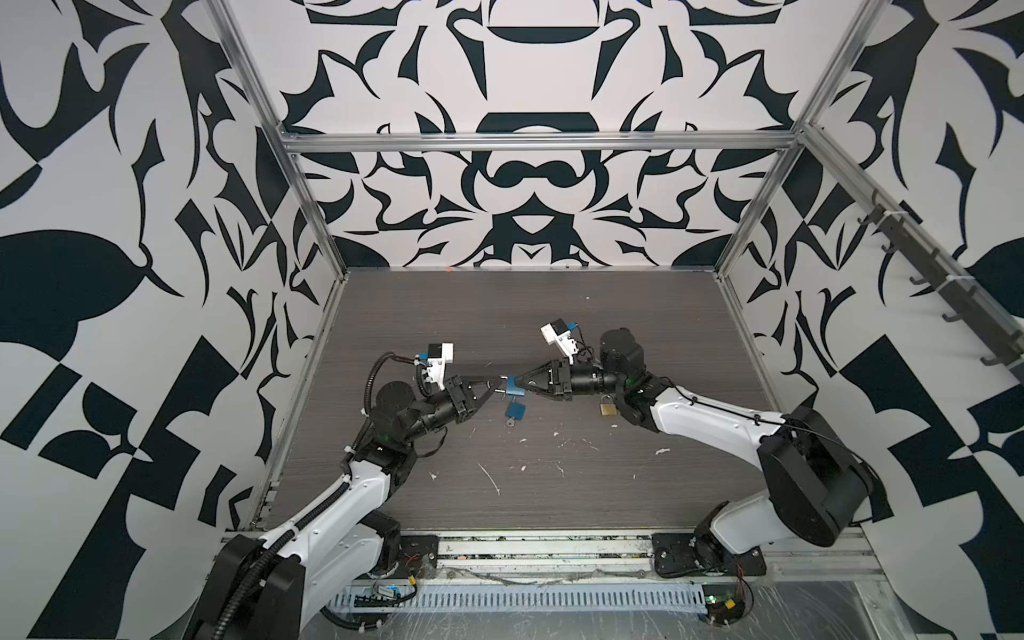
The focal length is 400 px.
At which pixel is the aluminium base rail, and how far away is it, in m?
(463, 557), 0.766 m
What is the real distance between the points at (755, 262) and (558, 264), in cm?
55.8
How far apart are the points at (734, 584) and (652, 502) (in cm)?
18.3
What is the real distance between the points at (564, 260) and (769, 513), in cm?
88.1
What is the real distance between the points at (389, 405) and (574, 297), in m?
0.70
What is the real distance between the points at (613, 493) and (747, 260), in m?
0.79
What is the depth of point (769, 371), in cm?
107.8
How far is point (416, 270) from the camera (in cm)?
126.1
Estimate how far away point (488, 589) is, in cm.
72.6
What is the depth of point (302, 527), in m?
0.47
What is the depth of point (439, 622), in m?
0.69
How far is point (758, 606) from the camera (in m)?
0.71
